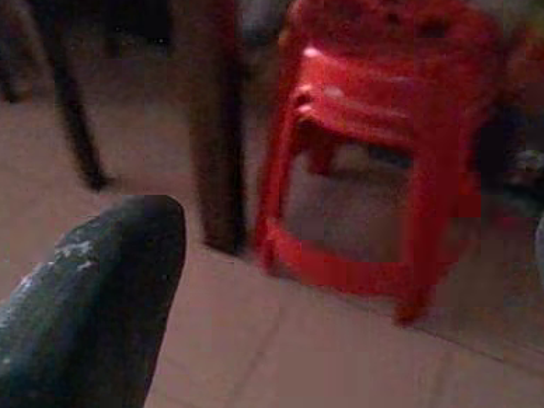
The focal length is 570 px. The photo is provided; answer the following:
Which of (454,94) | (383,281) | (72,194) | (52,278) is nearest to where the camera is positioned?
(52,278)

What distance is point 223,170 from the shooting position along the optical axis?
0.89 meters

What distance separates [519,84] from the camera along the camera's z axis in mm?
1006

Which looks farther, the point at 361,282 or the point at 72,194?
the point at 72,194

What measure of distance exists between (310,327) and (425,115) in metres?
0.42

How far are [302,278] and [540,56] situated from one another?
0.58m

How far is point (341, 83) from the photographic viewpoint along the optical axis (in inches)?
27.03

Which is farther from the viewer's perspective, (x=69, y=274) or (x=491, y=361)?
(x=491, y=361)

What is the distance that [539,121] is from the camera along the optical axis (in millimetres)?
994

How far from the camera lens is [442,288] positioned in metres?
0.98

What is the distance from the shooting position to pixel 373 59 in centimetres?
67.3

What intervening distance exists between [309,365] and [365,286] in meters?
0.15

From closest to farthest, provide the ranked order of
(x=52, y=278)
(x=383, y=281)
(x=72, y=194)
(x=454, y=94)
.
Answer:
(x=52, y=278) < (x=454, y=94) < (x=383, y=281) < (x=72, y=194)

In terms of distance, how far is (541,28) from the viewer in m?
0.96

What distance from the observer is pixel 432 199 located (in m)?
0.77

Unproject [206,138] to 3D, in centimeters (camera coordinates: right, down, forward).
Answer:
(-9.4, -9.8, 85.7)

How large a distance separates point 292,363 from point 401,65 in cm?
49.2

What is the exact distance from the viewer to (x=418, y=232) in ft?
2.64

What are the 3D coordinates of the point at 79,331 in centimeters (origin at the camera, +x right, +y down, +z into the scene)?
(-2.1, 1.4, 6.6)

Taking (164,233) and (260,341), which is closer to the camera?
(164,233)

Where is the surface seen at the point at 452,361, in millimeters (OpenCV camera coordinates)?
(289, 252, 890)

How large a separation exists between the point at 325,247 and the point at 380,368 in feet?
0.81

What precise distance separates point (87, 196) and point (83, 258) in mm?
1103
